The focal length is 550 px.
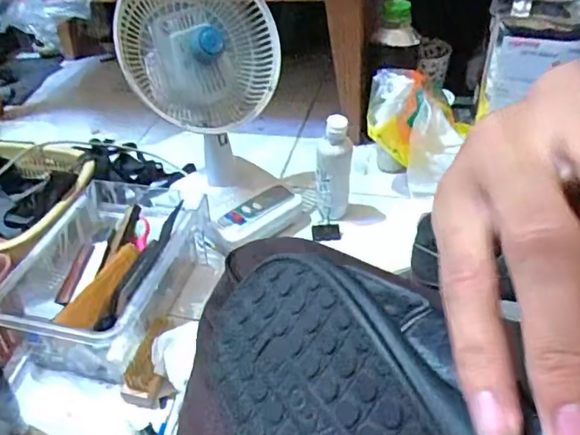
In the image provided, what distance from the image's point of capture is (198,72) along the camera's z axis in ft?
2.254

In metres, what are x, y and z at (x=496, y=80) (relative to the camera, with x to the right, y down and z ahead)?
(0.307, -0.204, 0.830)

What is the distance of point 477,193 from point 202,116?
0.586 meters

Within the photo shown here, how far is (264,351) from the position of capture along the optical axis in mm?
192

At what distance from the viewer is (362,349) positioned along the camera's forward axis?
0.544ft

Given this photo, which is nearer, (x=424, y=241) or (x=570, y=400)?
(x=570, y=400)

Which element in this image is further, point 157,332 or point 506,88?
point 506,88

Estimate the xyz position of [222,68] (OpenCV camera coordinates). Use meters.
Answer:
(-0.090, -0.197, 0.718)

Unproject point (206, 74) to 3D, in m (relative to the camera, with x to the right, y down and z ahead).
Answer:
(-0.106, -0.182, 0.695)

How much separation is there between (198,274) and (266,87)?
273 mm

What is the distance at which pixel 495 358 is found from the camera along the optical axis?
138mm

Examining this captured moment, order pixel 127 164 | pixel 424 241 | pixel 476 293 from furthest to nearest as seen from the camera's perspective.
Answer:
pixel 127 164 → pixel 424 241 → pixel 476 293

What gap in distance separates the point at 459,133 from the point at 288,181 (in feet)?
0.865

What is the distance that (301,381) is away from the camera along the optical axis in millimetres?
178

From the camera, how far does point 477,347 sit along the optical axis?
0.141 meters

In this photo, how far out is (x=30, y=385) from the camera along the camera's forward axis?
2.021ft

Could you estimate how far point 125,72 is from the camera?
64.5 cm

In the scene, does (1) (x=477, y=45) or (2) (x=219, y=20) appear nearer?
(2) (x=219, y=20)

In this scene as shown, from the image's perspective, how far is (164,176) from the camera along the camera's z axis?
910 millimetres

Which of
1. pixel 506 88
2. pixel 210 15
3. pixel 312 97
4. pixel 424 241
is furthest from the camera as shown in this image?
pixel 312 97

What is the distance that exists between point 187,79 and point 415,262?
1.196 feet

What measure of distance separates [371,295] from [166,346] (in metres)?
0.474

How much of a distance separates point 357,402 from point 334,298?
0.033m
